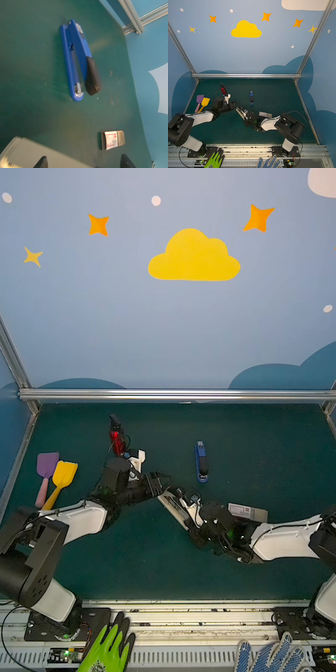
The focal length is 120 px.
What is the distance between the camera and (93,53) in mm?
348

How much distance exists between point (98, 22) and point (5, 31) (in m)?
0.329

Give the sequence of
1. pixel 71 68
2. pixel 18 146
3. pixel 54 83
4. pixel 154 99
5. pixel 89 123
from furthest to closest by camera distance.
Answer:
pixel 154 99
pixel 89 123
pixel 71 68
pixel 54 83
pixel 18 146

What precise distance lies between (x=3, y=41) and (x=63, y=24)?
0.431 ft

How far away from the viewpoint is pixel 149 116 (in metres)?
0.627

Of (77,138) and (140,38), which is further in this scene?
(140,38)

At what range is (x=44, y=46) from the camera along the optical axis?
8.35 inches

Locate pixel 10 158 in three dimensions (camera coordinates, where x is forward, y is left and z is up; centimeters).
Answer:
(12.6, 7.8, -7.4)

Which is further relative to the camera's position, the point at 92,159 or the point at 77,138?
the point at 92,159

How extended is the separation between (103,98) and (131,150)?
9.03 inches

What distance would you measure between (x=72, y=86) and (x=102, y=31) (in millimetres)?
278

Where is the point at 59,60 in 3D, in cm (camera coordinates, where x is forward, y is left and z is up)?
(23.5, 4.7, 4.1)

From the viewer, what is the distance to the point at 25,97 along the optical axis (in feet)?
0.546

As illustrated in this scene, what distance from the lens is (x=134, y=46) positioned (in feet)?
2.237

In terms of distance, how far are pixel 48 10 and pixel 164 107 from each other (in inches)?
25.11

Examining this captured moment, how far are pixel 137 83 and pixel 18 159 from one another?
655mm

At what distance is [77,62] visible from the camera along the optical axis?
27.6 centimetres

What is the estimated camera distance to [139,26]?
62.5 centimetres

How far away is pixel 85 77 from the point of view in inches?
8.90

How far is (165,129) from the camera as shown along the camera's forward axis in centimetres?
59.2

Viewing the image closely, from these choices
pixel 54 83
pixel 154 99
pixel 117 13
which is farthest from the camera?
pixel 154 99

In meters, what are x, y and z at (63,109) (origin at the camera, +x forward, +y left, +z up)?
(0.216, 0.036, -0.044)

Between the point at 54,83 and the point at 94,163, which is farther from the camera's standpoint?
the point at 94,163
